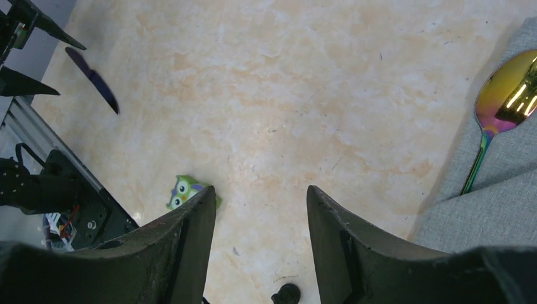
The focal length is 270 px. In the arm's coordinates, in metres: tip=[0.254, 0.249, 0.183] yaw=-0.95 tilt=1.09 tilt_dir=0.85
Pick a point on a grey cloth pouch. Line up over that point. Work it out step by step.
Grey cloth pouch: pixel (487, 216)
Going straight down, the gripper lands at: (325, 196)
Offset right in the image ≈ 0.137 m
Offset up in the image ≈ -0.018 m
Image right, in the arm's axes = (cos(yaw), sin(yaw)) = (cos(-0.95), sin(-0.95)) = (0.582, -0.813)
Image up, in the arm's axes = (-sin(yaw), cos(yaw)) = (0.813, 0.582)
Move = offset right * image right + offset up * image up = 0.137 * (0.582, -0.813) + (-0.018) * (0.813, 0.582) = (0.065, -0.122) m
New position = tip + move = (0.254, 0.249) + (0.065, -0.122) = (0.319, 0.127) m
Length of the move = sqrt(0.065^2 + (-0.122)^2) = 0.138 m
Lined up before moving (within 0.02 m)? 0.138 >= 0.02, so no
